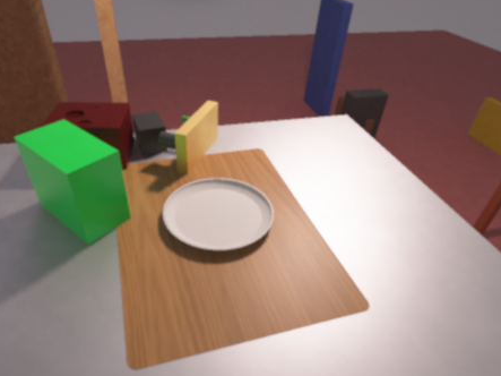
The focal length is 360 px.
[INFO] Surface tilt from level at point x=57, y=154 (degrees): 0
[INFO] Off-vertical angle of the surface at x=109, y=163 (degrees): 0
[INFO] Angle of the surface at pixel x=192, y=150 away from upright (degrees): 0
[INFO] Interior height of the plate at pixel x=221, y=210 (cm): 1.0
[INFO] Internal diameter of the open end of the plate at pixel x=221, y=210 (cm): 15.8
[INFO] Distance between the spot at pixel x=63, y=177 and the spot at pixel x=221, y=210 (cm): 22.4
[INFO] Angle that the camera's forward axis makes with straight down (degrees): 54
